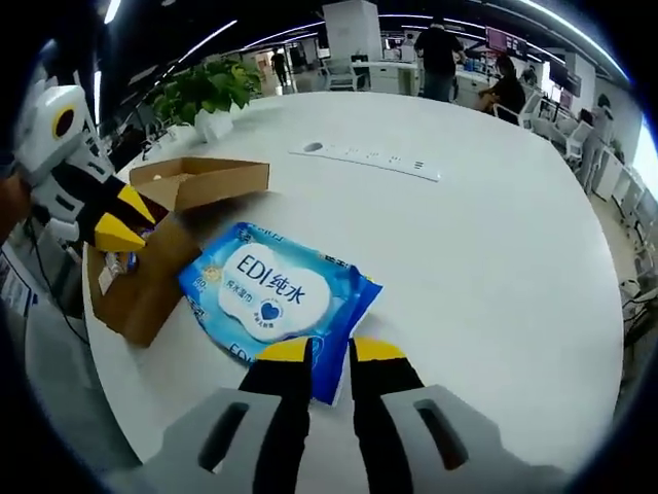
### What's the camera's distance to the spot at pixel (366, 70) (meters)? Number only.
2.33

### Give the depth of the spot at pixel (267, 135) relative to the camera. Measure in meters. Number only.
0.52

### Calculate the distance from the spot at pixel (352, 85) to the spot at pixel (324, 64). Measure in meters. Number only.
0.58

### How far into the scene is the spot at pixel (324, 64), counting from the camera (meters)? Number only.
2.41

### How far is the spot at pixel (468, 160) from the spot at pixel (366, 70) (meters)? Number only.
3.05

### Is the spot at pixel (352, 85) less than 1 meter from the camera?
no

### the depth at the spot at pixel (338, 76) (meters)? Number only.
2.47

